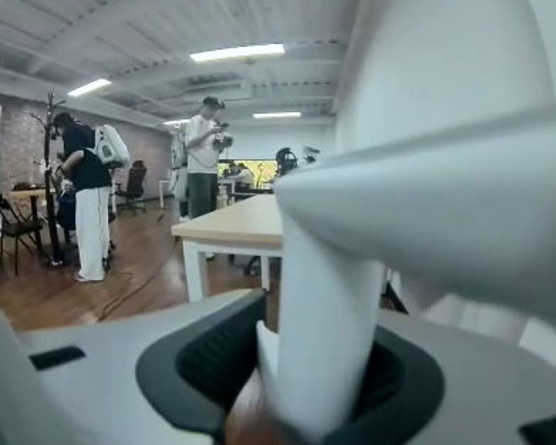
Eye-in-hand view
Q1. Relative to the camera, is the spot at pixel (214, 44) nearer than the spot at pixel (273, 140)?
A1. Yep

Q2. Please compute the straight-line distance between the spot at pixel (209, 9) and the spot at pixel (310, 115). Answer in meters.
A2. 2.93

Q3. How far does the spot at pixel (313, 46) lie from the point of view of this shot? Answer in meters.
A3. 2.65

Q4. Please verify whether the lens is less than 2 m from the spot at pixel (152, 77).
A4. Nope

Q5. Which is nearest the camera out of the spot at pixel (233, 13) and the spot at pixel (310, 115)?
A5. spot at pixel (233, 13)

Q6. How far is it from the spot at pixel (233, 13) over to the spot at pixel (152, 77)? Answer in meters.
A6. 2.23

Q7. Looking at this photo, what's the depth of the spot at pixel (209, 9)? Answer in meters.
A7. 1.83

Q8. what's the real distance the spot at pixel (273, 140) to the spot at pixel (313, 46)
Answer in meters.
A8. 2.21

